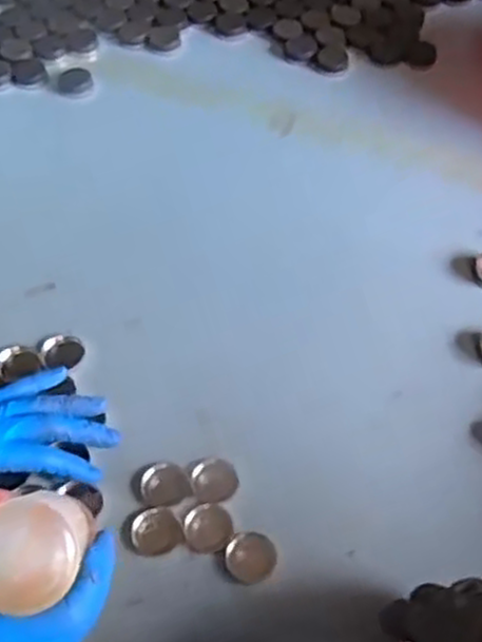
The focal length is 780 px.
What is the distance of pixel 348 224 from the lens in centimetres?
69.5

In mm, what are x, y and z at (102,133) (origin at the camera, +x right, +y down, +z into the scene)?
(-136, -184, 777)

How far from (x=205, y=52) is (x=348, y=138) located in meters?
0.201

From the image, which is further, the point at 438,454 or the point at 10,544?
the point at 438,454

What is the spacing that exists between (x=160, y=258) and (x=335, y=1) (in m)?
0.405

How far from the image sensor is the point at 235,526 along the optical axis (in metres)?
0.532

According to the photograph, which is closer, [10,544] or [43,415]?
[10,544]

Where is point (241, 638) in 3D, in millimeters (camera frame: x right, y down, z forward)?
(0, 201, 484)

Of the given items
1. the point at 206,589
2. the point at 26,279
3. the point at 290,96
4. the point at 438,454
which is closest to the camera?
the point at 206,589

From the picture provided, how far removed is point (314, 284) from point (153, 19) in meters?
0.401

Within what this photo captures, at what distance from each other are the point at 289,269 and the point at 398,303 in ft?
0.317

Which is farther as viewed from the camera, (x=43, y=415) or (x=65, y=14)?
(x=65, y=14)

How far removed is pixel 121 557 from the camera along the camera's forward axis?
1.714ft

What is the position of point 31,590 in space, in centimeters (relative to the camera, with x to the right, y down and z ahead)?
(-10.2, 13.2, 37.6)

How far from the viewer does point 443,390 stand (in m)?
0.598

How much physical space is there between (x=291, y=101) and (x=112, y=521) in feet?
1.511

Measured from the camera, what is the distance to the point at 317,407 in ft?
1.944

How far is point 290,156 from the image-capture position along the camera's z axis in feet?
2.447

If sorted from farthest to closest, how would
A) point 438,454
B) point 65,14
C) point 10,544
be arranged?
point 65,14, point 438,454, point 10,544

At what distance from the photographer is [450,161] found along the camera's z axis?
2.483 ft

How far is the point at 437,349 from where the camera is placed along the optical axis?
2.030ft

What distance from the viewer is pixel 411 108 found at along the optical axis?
2.601 ft

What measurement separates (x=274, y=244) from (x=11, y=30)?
1.347 ft
